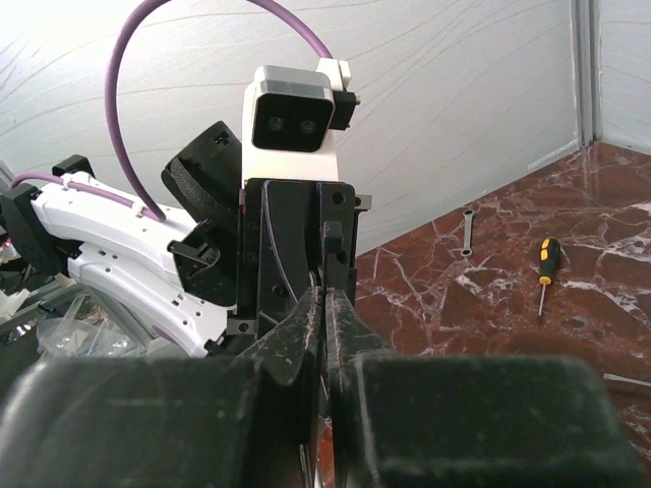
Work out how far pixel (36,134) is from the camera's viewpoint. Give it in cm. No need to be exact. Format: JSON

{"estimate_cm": 62}

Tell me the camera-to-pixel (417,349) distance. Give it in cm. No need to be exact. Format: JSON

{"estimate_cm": 55}

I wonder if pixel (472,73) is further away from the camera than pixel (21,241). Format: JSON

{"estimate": true}

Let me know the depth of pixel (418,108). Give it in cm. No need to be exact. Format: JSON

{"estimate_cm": 73}

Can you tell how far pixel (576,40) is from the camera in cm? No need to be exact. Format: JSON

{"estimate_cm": 72}

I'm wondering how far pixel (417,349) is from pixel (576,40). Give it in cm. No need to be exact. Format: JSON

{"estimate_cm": 64}

